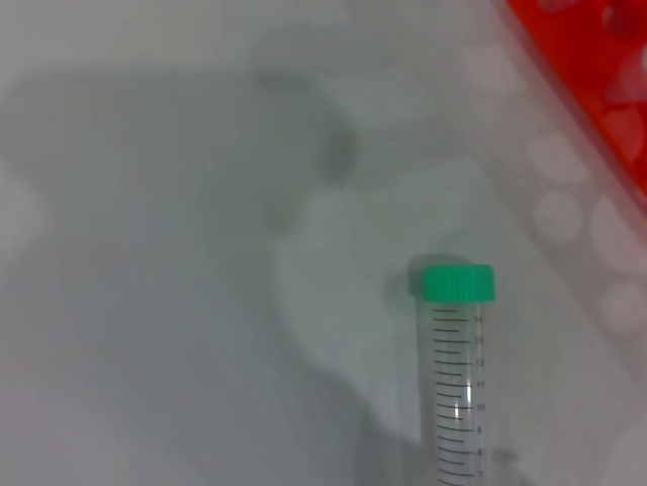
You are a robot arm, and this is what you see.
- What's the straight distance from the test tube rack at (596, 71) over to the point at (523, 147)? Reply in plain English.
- ~1.2 inches
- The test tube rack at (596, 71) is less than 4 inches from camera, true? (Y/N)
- N
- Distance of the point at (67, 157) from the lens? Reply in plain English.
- Approximately 7.3 inches.
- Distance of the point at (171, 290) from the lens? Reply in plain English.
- 7.4 inches, roughly.
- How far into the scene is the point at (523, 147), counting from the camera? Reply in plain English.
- The depth is 8.1 inches.
